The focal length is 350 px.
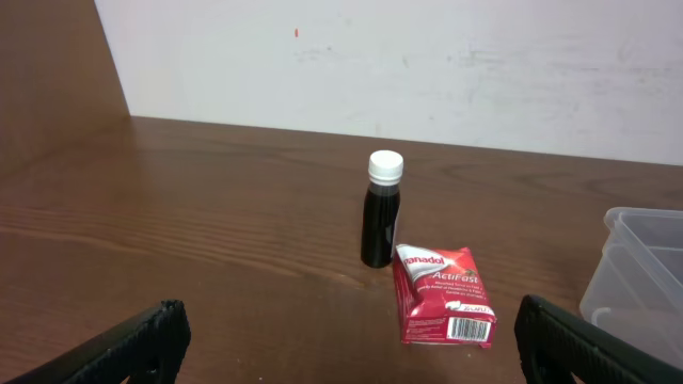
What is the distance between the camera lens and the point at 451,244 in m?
0.379

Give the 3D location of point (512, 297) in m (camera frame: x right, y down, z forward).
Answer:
(0.155, 0.096, 0.317)

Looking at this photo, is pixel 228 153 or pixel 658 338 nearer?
pixel 658 338

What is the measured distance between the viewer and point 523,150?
0.580 metres

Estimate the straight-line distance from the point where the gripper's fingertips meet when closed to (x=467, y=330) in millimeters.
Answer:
210

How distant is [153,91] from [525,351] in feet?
2.431

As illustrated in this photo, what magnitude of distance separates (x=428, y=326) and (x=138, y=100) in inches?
26.85

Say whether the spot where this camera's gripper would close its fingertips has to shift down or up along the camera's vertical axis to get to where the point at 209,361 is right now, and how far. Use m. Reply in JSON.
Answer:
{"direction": "down", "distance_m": 0.093}

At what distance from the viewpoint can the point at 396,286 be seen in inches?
12.60

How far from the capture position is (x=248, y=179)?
490 millimetres

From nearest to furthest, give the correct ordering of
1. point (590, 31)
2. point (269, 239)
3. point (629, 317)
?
point (629, 317), point (269, 239), point (590, 31)

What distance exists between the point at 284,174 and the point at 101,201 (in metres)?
0.236

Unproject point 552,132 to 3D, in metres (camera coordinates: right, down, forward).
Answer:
(0.336, -0.098, 0.555)

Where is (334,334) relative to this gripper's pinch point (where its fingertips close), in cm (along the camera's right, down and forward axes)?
(-0.7, 8.1, 18.5)

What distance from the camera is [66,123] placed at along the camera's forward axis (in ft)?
1.897

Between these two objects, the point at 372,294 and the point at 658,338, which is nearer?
the point at 658,338

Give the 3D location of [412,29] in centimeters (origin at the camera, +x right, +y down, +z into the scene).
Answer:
(10.2, -24.5, 51.4)

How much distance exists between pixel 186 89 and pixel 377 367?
59.4 cm

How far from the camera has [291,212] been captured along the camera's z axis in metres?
0.425

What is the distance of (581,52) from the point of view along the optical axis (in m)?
0.490

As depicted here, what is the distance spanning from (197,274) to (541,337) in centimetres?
32.1

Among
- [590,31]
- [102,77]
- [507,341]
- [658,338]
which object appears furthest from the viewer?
[102,77]

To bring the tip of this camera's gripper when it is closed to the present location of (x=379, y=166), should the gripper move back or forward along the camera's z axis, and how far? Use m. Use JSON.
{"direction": "forward", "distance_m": 0.202}

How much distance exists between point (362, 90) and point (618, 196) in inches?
15.87

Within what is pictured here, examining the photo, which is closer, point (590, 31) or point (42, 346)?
point (42, 346)

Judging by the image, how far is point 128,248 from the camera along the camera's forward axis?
0.364m

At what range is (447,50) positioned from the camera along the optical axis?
52.1 centimetres
